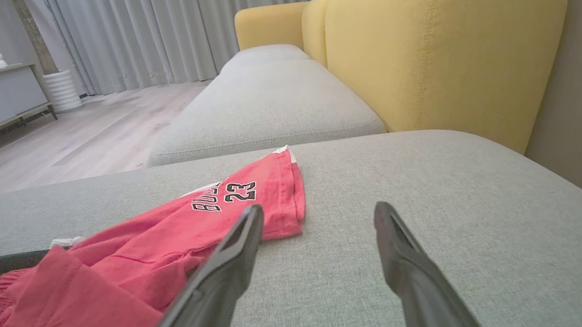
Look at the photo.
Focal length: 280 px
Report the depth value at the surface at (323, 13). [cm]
153.9 cm
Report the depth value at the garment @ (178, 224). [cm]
23.8 cm
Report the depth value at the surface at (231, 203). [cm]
26.5 cm
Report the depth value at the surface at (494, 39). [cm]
48.6 cm
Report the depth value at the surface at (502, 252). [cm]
19.9 cm
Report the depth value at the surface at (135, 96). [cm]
317.3 cm
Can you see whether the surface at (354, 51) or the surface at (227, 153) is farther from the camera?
The surface at (354, 51)
